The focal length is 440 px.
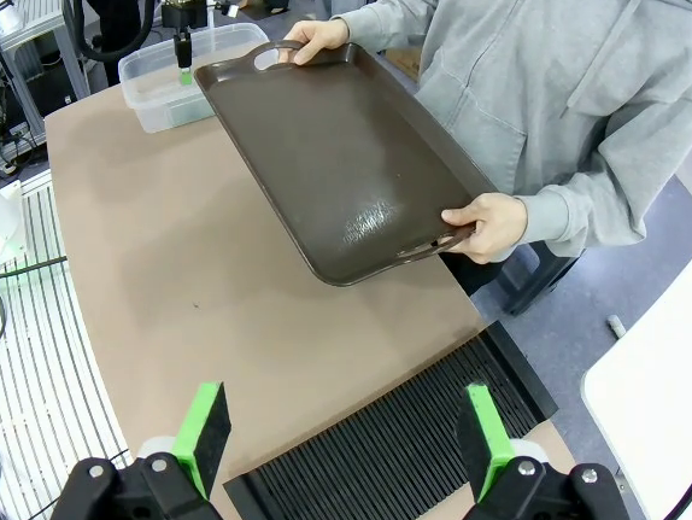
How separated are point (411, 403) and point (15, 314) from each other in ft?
2.64

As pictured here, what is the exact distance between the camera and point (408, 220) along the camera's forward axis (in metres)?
0.56

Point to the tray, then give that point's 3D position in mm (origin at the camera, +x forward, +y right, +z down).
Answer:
(338,155), at (592, -11, -145)

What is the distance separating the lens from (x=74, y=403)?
26.42 inches

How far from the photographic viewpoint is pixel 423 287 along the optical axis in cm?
72.9

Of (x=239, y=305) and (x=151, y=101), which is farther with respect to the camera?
(x=151, y=101)

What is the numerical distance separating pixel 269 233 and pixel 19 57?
2.06 metres

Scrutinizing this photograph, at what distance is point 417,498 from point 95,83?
2535 mm

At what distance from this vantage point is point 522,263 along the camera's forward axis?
1820mm

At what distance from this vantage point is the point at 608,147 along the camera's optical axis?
21.14 inches

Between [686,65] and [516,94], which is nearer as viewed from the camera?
[686,65]

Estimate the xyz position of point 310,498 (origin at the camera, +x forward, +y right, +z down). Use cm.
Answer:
(53.1, -4.7, 32.4)

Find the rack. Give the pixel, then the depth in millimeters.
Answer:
(421, 457), 575 millimeters

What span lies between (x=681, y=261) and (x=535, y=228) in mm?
2316

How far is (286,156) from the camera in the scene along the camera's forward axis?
569 mm

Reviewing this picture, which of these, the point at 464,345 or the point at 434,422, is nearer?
the point at 434,422

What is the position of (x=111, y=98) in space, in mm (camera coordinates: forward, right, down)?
(863, -541, -379)

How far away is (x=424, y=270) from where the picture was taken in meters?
0.74

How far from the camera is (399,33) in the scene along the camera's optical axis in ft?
2.40
